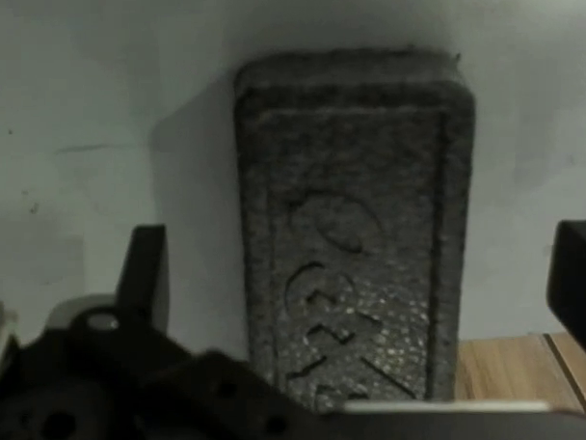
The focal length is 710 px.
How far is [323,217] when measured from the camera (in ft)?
0.546

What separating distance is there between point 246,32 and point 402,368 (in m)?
0.093

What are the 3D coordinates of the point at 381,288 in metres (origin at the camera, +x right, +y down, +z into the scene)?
(0.021, 0.016, 0.174)

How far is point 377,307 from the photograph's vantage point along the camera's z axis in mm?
177

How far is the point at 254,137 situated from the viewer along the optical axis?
0.159 m

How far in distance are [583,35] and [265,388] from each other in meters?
0.122

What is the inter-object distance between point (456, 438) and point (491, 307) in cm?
11.3

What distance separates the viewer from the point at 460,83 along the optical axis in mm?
153

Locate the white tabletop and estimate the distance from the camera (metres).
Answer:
(83,50), 0.175 metres

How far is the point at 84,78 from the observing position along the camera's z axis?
17.8cm

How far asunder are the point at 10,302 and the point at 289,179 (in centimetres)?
10.2

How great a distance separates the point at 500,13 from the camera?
0.167 meters

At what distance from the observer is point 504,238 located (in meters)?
0.192

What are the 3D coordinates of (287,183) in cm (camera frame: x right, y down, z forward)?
(-0.1, -0.8, 16.3)

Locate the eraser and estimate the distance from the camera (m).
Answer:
(353, 156), 0.159 m

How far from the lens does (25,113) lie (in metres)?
0.183
